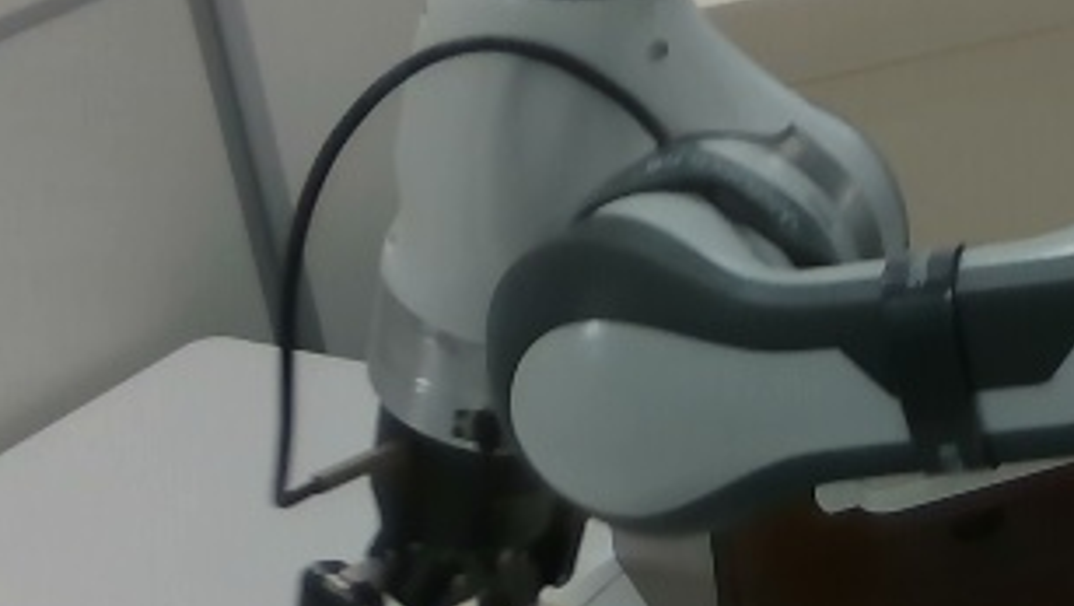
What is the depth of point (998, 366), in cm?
60.3
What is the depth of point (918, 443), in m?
0.624
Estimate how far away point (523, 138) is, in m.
0.693
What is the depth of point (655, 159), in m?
0.694
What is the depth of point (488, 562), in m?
0.871
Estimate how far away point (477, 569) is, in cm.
86.7
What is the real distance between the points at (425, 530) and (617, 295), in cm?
21.9
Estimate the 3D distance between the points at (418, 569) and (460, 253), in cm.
15.2
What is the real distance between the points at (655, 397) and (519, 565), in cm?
27.0
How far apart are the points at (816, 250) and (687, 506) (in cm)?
9.4
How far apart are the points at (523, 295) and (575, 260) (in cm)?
2.1
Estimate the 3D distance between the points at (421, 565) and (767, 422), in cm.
25.1
